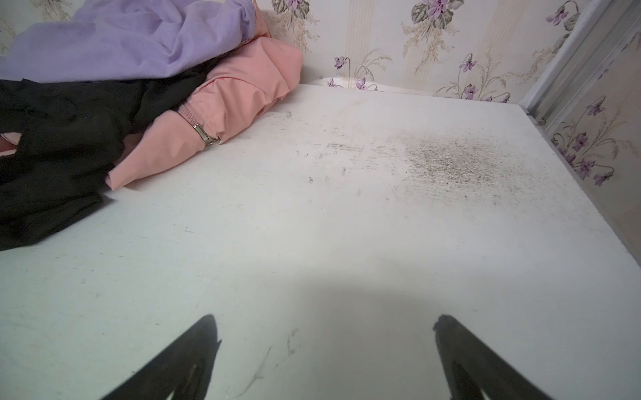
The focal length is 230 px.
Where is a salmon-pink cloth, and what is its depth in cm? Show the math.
Position in the image: (257, 75)
Endpoints: (125, 184), (292, 45)
Size in pixels = sqrt((292 - 125)^2 + (184 - 45)^2) = 217 px
True size: about 26.4 cm
Distance = focal length * true size / size in pixels = 230 * 26.4 / 217 = 28.0 cm
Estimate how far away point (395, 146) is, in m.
0.288
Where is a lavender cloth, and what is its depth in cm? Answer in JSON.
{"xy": [123, 39], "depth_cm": 23.9}
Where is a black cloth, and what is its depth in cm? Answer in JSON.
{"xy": [74, 120], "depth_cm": 20.2}
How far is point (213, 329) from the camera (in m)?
0.090
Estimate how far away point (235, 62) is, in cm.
27.5
